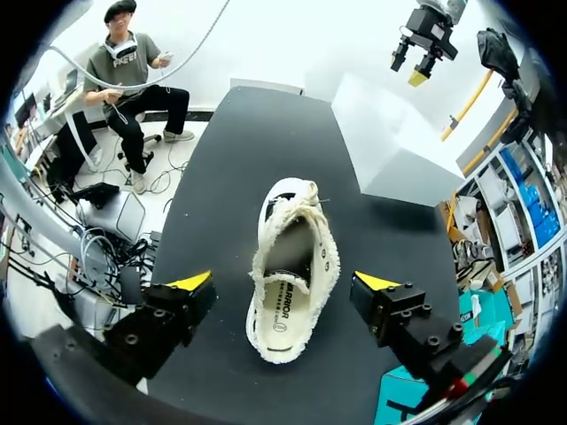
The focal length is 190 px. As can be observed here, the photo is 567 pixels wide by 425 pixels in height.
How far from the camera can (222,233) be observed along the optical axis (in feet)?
0.885

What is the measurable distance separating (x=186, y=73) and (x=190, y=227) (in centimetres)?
157.1

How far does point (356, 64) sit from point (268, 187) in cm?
141.0

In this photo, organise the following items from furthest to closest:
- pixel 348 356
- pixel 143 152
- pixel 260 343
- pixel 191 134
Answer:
1. pixel 191 134
2. pixel 143 152
3. pixel 348 356
4. pixel 260 343

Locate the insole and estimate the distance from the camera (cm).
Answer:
(283,314), 20.8 cm

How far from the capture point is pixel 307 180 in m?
0.358

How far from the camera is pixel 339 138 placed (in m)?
0.459

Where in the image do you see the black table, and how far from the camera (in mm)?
(221, 177), 320 mm

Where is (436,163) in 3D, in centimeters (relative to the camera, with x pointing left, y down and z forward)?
(-30.0, -9.5, 27.2)

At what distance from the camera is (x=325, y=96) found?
4.358 ft

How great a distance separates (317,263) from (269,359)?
0.129m

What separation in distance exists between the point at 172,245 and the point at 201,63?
152.8 centimetres

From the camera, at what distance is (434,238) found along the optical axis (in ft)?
1.196

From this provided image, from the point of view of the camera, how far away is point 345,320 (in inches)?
9.38

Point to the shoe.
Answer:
(292,282)

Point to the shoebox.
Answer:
[391, 150]

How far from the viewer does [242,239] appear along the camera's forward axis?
0.892ft

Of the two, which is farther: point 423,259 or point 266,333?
point 423,259

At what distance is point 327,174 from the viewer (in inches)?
14.84

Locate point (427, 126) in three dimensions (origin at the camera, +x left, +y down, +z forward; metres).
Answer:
(-0.463, -0.277, 0.429)
